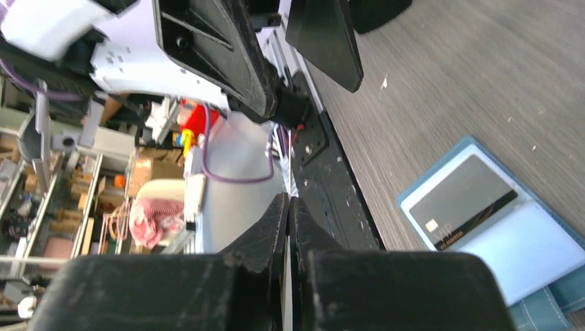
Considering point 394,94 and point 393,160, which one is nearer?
point 393,160

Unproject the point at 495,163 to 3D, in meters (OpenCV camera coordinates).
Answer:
(0.182, -0.003, 0.267)

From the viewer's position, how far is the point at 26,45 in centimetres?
34.7

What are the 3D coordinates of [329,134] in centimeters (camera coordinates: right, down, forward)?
(5.5, -5.1, 46.5)

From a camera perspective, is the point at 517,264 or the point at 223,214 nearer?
the point at 517,264

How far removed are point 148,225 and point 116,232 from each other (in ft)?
7.361

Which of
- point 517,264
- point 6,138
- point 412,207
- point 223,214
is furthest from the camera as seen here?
point 6,138

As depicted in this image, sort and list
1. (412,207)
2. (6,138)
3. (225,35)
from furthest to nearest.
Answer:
1. (6,138)
2. (412,207)
3. (225,35)

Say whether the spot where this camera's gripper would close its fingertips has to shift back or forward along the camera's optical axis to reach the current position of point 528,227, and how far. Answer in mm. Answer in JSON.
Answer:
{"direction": "forward", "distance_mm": 76}

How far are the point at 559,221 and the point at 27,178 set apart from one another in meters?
4.548

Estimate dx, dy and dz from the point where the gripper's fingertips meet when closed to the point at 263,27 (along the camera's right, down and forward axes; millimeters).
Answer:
(-19, -118, 67)

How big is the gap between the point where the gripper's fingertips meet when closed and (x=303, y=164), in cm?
33.8

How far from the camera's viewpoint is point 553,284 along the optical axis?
21.1cm

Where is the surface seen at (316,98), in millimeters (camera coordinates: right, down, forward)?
(40, -119, 519)

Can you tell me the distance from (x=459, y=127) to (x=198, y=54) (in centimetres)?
26.6

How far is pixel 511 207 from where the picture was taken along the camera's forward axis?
0.245 m

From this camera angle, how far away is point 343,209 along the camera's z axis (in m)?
0.405

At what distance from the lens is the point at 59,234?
336.6 cm

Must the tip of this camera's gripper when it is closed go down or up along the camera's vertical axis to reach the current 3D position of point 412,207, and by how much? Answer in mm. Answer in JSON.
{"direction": "down", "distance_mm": 27}

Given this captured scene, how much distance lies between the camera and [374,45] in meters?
0.440

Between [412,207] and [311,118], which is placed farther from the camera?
[311,118]

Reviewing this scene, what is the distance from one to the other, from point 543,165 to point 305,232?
25.4 cm

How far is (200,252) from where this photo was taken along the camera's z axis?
737 mm

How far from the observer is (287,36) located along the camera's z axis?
0.696ft

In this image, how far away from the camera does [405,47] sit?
1.279 feet

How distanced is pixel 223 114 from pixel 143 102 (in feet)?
2.423

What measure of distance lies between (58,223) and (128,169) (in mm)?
940
